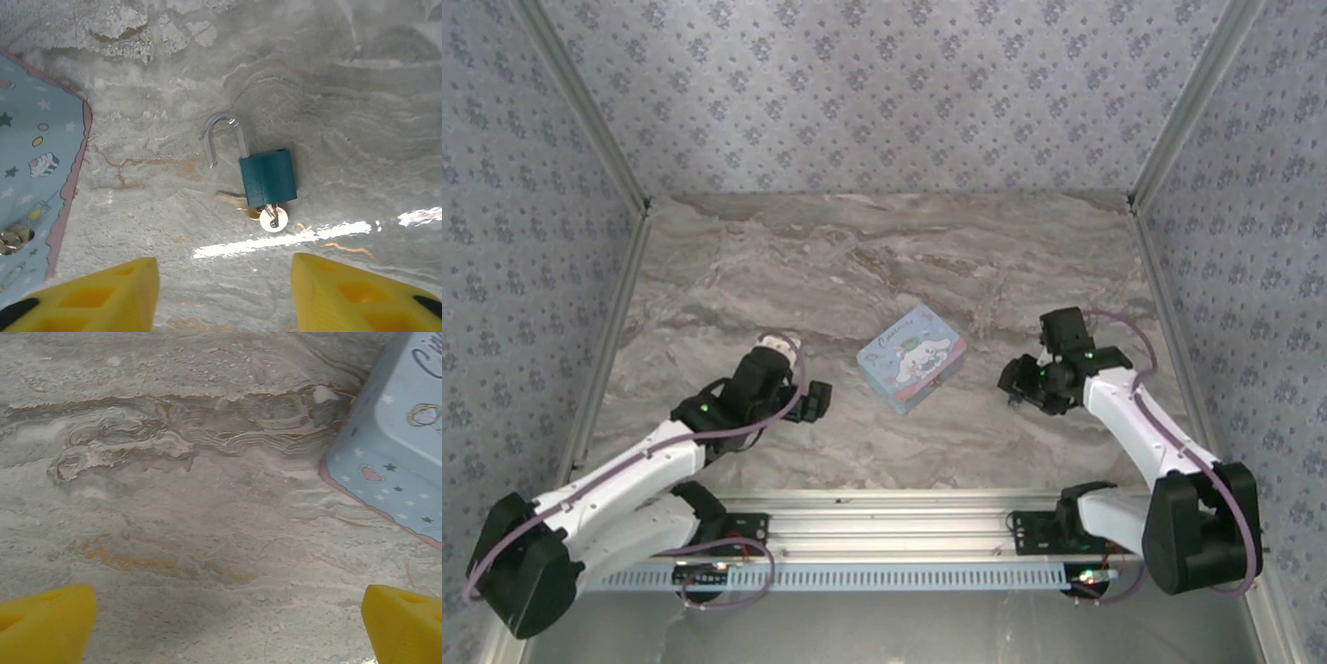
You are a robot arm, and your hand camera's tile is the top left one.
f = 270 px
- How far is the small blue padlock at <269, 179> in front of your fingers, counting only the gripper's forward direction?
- roughly 4.7 cm
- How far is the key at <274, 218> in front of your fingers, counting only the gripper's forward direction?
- roughly 4.7 cm
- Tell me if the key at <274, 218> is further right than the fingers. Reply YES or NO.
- YES
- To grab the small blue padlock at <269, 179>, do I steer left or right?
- right
